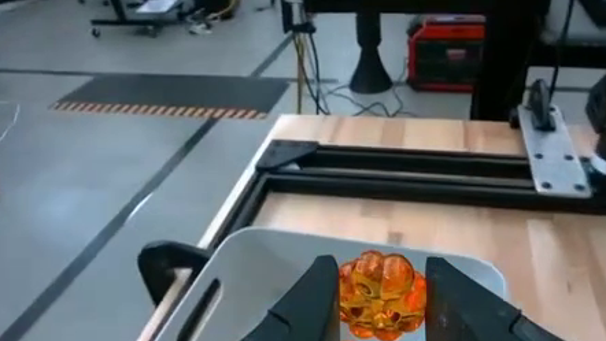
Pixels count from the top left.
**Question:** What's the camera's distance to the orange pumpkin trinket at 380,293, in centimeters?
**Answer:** Estimated at 10.5 cm.

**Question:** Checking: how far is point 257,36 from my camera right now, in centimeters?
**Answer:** Its depth is about 361.1 cm.

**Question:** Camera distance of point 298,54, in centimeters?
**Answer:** Its depth is about 93.9 cm.

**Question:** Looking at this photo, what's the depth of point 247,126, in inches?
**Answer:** Somewhere near 96.5 in.

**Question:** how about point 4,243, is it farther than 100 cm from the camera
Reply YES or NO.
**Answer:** YES

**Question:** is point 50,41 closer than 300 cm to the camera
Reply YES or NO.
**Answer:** NO

